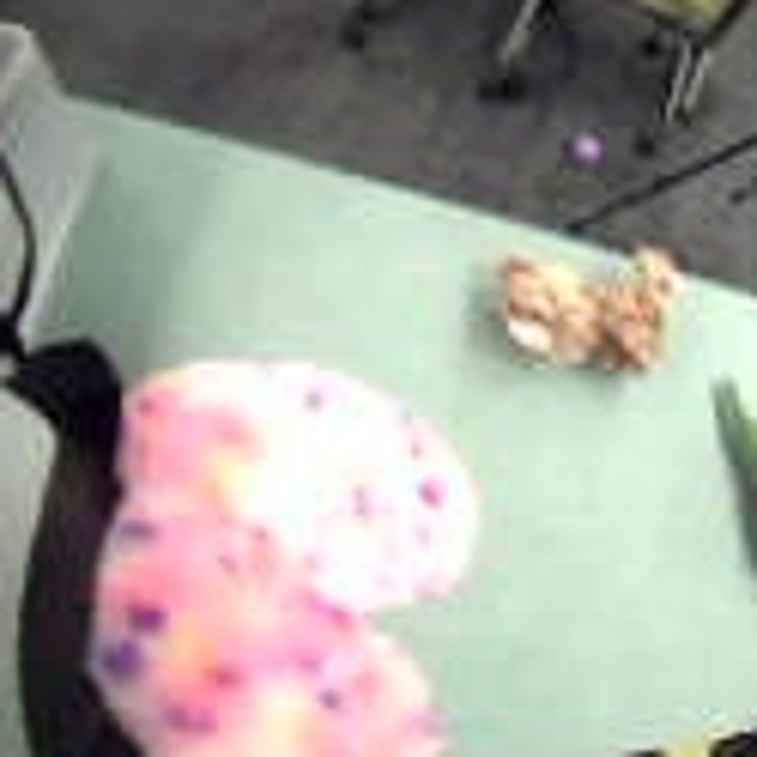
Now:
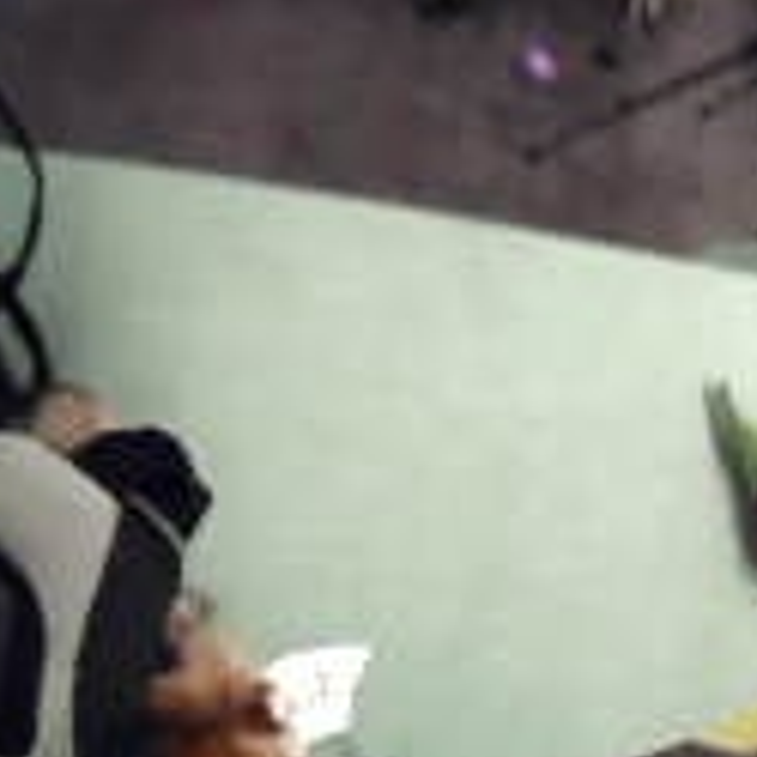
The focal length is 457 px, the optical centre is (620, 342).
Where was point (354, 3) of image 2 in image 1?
[425, 82]
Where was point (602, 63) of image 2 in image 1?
[643, 150]
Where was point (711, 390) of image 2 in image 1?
[718, 388]
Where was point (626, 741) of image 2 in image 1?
[617, 730]
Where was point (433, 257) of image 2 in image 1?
[488, 238]
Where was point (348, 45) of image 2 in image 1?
[418, 118]
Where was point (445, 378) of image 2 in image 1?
[487, 329]
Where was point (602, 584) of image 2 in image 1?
[605, 540]
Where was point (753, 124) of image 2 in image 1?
out of view
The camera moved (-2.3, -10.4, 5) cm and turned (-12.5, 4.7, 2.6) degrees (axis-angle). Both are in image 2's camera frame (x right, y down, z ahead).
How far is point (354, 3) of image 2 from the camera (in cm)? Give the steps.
In image 1: (425, 82)
Lens distortion: too large to triangulate
Estimated depth ≈ 88.5 cm
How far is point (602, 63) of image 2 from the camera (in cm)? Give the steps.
In image 1: (643, 150)
Lens distortion: too large to triangulate
Estimated depth ≈ 118.9 cm
